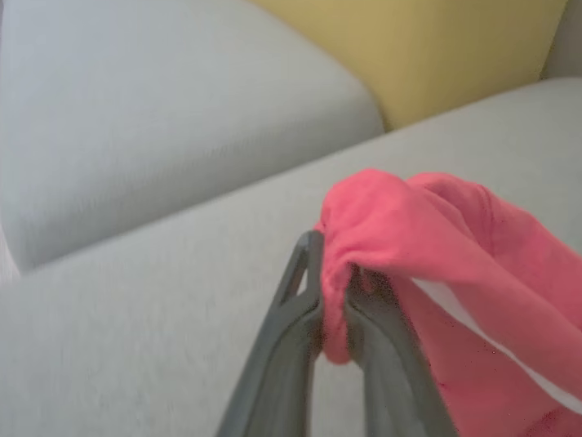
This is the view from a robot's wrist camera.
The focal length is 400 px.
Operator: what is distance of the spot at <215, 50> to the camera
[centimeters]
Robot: 69.9 cm
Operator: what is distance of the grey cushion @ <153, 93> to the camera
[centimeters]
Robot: 60.6 cm
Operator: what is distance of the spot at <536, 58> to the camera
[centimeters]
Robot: 63.1 cm
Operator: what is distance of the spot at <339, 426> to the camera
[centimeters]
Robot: 24.7 cm
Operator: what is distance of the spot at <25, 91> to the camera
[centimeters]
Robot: 67.8 cm
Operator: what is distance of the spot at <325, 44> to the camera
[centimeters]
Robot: 78.0 cm
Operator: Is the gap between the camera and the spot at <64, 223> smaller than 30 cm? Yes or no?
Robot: No
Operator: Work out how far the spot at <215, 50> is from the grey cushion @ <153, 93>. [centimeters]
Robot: 15.9 cm
